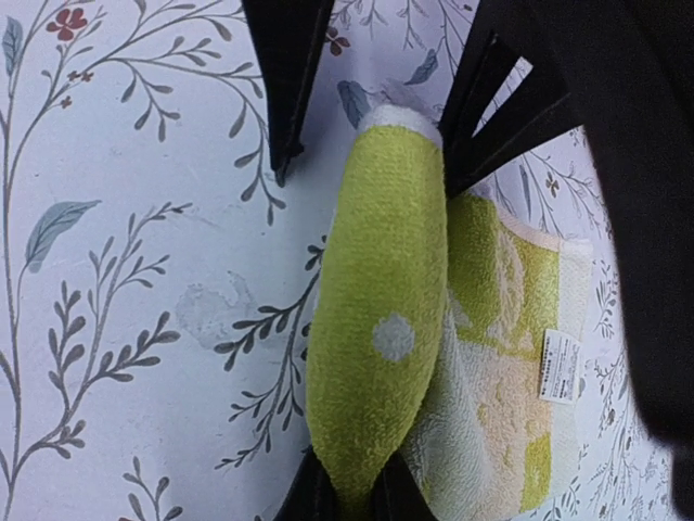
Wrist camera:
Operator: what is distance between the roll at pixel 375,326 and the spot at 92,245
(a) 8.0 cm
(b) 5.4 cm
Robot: (a) 8.0 cm
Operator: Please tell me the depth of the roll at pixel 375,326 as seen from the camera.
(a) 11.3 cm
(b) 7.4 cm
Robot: (b) 7.4 cm
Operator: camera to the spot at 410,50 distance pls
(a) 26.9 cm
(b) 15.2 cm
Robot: (b) 15.2 cm
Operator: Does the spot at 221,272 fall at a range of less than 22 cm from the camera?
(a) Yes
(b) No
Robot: (a) Yes
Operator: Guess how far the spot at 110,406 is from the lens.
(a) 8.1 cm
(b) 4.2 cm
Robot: (a) 8.1 cm
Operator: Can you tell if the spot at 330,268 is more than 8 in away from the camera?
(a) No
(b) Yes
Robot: (a) No
